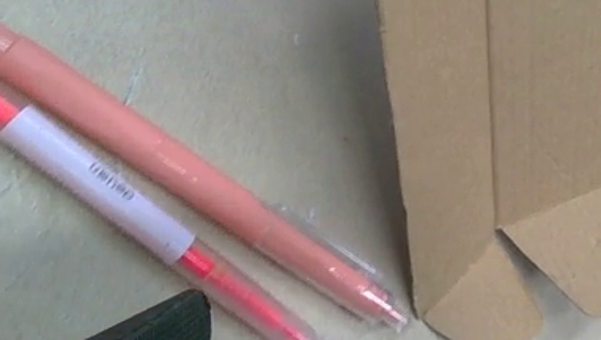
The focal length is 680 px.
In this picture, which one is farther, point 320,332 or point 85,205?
point 320,332

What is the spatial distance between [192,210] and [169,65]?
4.1 centimetres

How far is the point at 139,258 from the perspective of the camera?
0.604 ft

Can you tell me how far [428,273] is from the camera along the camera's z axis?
0.724ft

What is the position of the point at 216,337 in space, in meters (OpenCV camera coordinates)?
(-0.021, 0.045, 0.189)

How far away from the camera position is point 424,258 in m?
0.216

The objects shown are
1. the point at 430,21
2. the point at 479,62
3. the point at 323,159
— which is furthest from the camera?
the point at 323,159

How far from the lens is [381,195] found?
230 mm

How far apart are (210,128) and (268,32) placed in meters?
0.040

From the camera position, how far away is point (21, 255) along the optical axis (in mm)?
170

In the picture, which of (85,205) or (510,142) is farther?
(510,142)

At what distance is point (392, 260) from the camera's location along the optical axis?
22.5cm

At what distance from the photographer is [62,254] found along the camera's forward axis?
0.175 meters

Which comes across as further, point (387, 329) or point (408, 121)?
point (387, 329)

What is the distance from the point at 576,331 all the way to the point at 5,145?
21.6 centimetres

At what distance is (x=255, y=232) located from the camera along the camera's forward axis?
197 mm

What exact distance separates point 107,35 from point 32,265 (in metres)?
0.063

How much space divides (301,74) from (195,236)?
0.067m

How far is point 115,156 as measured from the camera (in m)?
0.188

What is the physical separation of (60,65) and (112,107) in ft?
0.049

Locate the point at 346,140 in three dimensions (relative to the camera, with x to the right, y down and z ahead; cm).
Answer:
(1.6, -1.0, 22.8)

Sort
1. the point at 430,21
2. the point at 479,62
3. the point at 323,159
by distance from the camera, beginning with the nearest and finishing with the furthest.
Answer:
1. the point at 430,21
2. the point at 479,62
3. the point at 323,159

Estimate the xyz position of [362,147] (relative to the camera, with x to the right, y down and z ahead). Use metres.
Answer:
(0.022, -0.008, 0.231)
